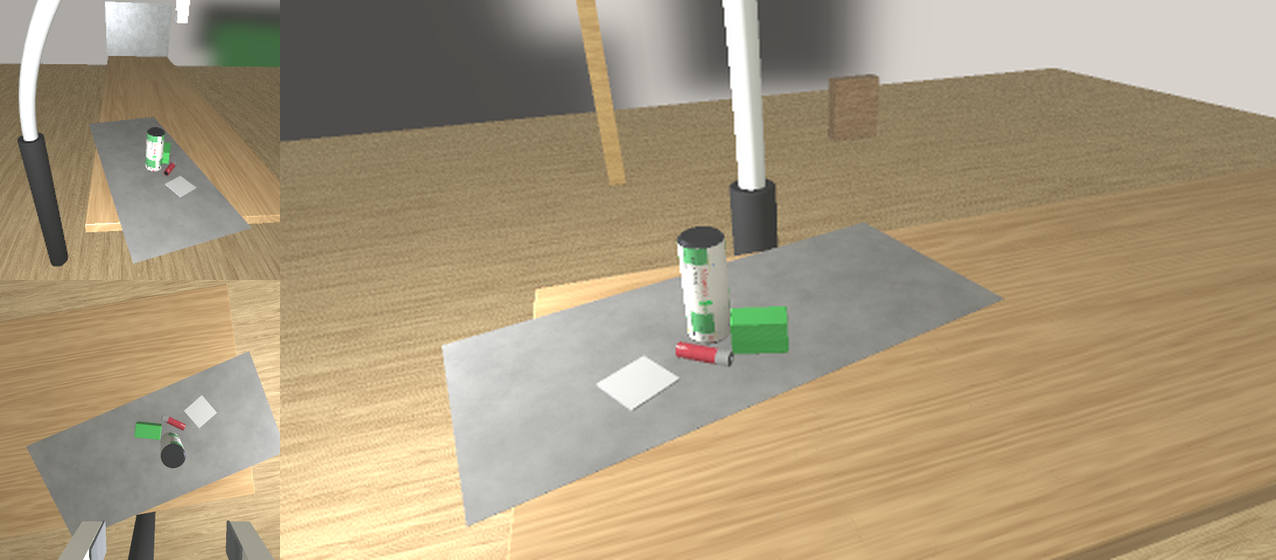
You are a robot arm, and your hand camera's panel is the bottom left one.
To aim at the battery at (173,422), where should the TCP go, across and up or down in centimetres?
right by 1.9, up by 1.5
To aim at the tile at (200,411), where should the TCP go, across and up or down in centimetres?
right by 9.3, up by 4.3
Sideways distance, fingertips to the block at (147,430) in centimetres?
left by 4.5
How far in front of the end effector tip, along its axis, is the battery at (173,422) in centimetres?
40.2
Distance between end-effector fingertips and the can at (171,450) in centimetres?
28.7
